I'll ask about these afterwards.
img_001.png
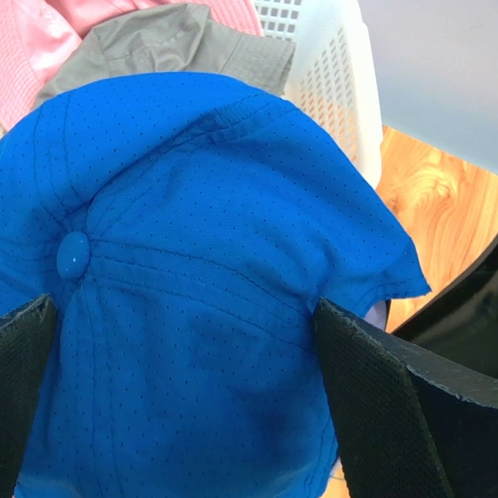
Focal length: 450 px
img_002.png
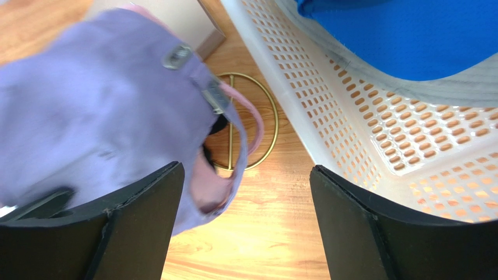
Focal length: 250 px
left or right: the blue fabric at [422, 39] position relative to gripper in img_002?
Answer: Right
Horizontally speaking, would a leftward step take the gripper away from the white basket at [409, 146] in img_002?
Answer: Yes
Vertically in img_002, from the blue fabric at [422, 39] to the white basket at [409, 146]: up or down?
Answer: Down
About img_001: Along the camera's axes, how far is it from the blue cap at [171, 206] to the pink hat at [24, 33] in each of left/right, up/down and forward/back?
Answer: Left 144 mm, up 188 mm and forward 272 mm
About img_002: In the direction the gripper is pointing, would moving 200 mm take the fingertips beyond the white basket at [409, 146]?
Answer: Yes
